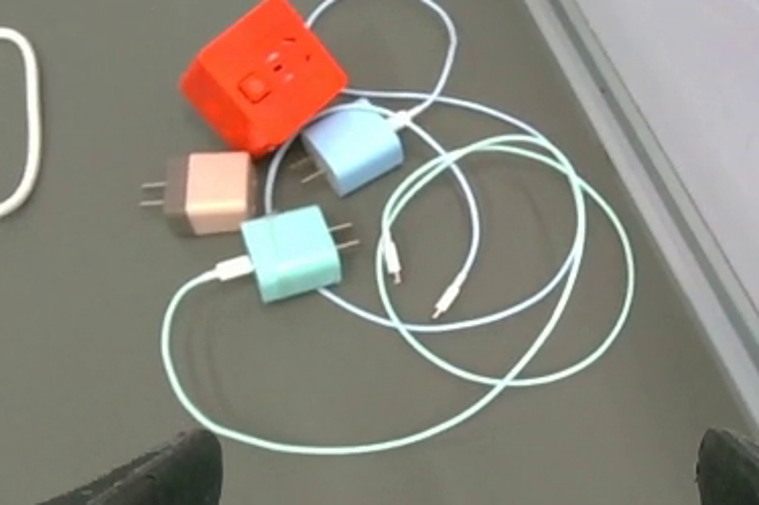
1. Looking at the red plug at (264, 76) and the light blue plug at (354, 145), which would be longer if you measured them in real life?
red plug
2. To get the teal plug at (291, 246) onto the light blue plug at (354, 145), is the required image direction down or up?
up
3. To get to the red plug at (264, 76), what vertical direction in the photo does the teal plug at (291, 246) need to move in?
up
